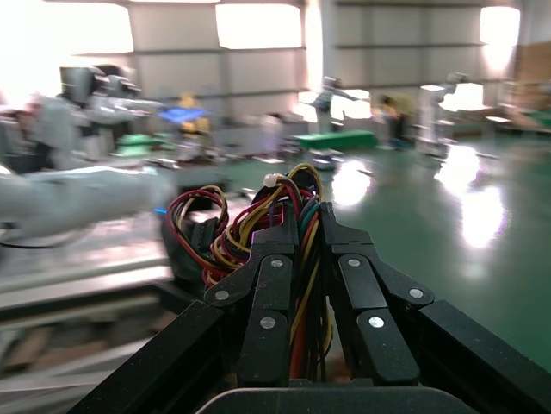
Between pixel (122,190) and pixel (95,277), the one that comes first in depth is pixel (122,190).
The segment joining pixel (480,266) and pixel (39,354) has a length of 2.81 m.
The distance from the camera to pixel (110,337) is 1.53 m.
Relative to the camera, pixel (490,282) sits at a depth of 2.58 m.
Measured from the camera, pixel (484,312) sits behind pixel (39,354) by 0.82 m.
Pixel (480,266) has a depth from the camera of 2.79 m.
